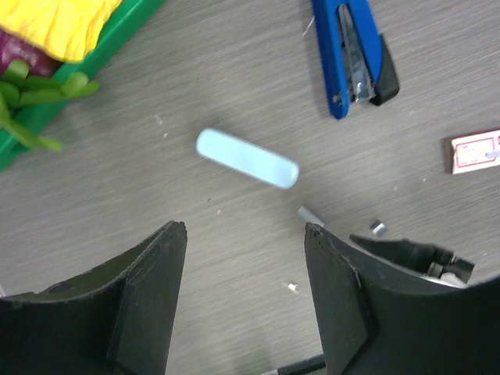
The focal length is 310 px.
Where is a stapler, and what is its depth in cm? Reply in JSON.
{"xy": [354, 58], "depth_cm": 30.3}
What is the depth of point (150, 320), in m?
0.10
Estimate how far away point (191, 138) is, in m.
0.33
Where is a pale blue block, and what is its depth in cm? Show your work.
Location: (247, 158)
Edge pixels: (197, 138), (297, 178)
Span in pixels = sqrt((297 - 197)^2 + (178 - 138)^2) = 108 px
Physical span ≈ 10.4 cm
Depth = focal length * physical span / span in pixels = 310 * 10.4 / 108 = 29.9 cm
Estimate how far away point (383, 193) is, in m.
0.35
